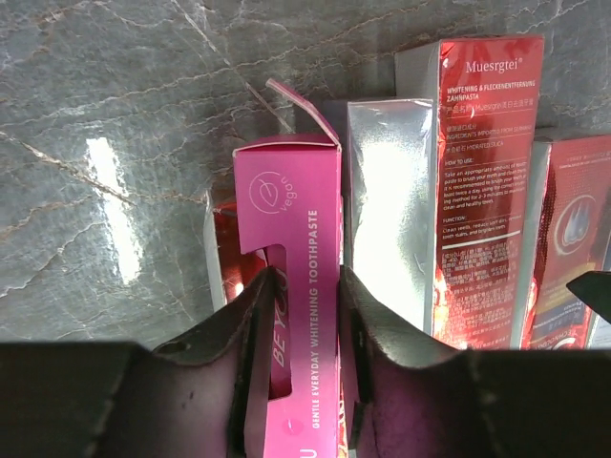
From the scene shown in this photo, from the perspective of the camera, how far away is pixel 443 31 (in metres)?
0.191

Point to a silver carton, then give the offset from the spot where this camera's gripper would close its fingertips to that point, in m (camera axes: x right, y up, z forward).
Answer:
(387, 209), offset (0.035, 0.028, 0.013)

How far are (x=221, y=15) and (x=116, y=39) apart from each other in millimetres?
45

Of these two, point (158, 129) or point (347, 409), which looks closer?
point (347, 409)

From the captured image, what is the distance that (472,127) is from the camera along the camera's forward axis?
167 millimetres

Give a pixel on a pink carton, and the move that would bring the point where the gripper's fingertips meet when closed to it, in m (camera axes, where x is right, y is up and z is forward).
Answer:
[292,239], offset (-0.004, 0.015, -0.026)

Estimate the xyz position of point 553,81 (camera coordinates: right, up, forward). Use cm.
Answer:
(14.4, 8.9, 22.0)

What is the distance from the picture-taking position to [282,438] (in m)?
0.147

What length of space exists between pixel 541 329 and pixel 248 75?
220mm

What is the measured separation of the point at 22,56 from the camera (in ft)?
0.477

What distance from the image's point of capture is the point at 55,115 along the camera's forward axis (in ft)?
0.506

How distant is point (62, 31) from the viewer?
0.146 metres

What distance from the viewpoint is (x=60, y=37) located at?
0.147 meters

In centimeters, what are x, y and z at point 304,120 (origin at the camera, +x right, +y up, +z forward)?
(-0.3, 5.4, 18.4)

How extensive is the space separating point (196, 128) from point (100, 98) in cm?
4.0

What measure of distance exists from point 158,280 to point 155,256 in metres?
0.013

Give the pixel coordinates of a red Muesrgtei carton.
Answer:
(487, 173)

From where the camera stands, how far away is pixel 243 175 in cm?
11.7

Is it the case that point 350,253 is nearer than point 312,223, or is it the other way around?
point 312,223

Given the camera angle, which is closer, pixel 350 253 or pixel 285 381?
pixel 285 381
